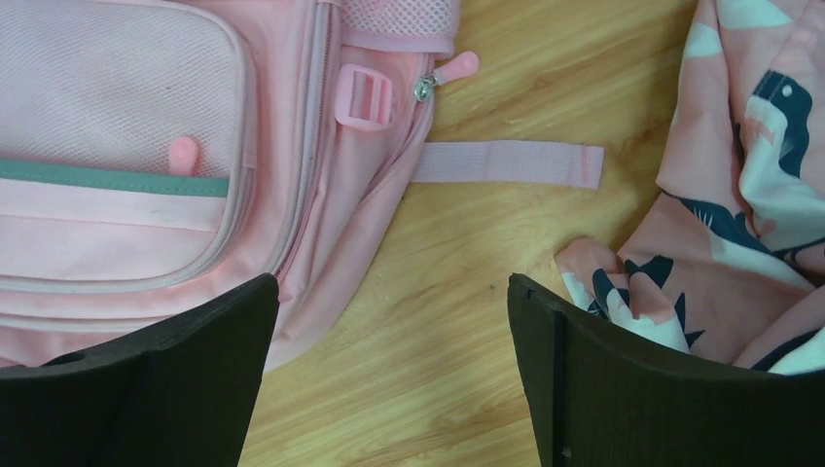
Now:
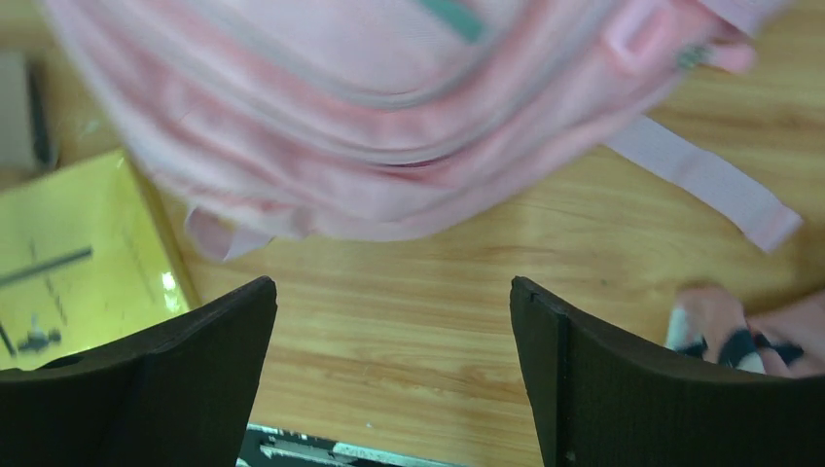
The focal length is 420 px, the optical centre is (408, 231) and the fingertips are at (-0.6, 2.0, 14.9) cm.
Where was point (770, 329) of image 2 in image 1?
[635, 251]
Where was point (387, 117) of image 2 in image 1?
[213, 273]
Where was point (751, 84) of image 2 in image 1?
[493, 73]
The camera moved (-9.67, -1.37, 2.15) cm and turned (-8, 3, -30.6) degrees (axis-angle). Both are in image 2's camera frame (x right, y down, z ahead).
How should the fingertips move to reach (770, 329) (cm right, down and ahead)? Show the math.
Match in image 1: (635, 251)
Lens distortion: small
With the camera's turn undone = (635, 251) rotated by (8, -3, 30.6) degrees = (580, 298)
Shift in x = 580 - 770 = -190 px
Pixels from centre = 580 - 408 = 172 px
Depth = (focal length · move right - pixels from centre · move ahead) / shift = (420 · (-9.67) - 172 · 2.15) / (-190) = (-4061.4 - 369.8) / (-190) = -4431.2 / (-190) = 23.3 cm
Right of the camera ≈ 20.4 cm
Down from the camera ≈ 5.5 cm
Offset = (right, down, depth) - fingertips = (20.4, 5.5, 23.3) - (-0.6, 2.0, 14.9) = (21.0, 3.5, 8.4) cm
Is that point where the fingertips would close? no
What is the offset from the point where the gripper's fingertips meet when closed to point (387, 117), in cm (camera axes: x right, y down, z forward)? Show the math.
Match in image 1: (213, 273)
Lens distortion: small
With the camera's turn undone = (213, 273) rotated by (8, -3, 30.6) degrees = (205, 102)
Shift in x = 205 - 387 = -182 px
Pixels from centre = 205 - 408 = -203 px
Depth = (focal length · move right - pixels from centre · move ahead) / shift = (420 · (-9.67) - (-203) · 2.15) / (-182) = (-4061.4 - (-436.45)) / (-182) = -3624.95 / (-182) = 19.9 cm
Right of the camera = (x - centre x) · depth / focal length = (387 - 408) · 19.9 / 420 = -1.0 cm
Down from the camera = (y - centre y) · depth / focal length = (117 - 231) · 19.9 / 420 = -5.4 cm
Offset = (right, down, depth) - fingertips = (-1.0, -5.4, 19.9) - (-0.6, 2.0, 14.9) = (-0.4, -7.4, 5.0) cm
Is that point where the fingertips would close? no
